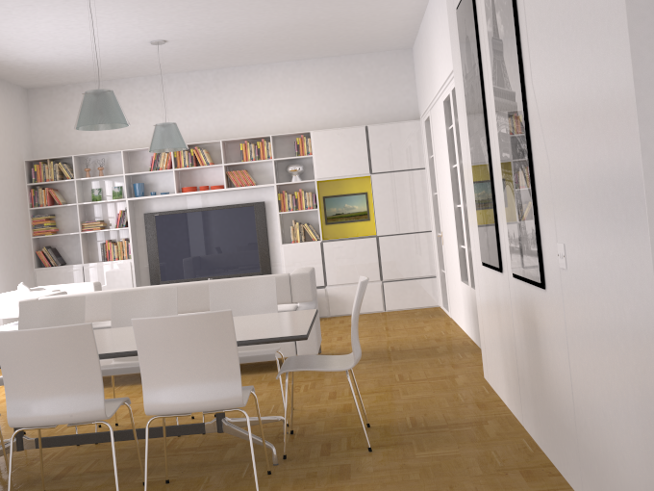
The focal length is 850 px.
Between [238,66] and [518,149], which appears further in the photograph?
[238,66]

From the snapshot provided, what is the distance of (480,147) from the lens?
5.36 m

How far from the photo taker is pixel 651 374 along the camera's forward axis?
2.60m

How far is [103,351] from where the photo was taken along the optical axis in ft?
14.7

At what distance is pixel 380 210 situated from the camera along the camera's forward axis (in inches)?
444

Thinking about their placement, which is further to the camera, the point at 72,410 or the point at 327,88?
the point at 327,88

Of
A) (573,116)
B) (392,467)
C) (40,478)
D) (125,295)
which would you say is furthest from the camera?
(125,295)

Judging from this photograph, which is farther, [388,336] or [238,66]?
[238,66]

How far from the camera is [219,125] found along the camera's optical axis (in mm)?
11683

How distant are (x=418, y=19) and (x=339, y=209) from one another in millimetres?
2905

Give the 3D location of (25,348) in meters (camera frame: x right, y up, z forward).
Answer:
(-1.41, -0.48, 4.01)

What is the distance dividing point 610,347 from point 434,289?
8274 mm

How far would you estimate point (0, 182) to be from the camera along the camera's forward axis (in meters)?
10.6

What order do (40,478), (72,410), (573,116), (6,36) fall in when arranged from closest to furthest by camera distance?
(573,116)
(72,410)
(40,478)
(6,36)

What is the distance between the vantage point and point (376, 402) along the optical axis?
5.96 m

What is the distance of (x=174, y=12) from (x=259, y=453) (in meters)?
5.07

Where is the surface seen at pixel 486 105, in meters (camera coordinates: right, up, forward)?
(0.95, 0.84, 5.07)

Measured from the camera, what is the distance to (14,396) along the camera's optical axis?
4.09m

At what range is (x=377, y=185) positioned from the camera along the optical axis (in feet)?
36.9

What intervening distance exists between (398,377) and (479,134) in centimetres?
228

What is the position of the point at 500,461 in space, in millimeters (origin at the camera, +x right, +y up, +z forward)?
(874, -1085, 4348)

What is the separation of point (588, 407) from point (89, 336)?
7.35 feet

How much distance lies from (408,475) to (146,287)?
3.92 m
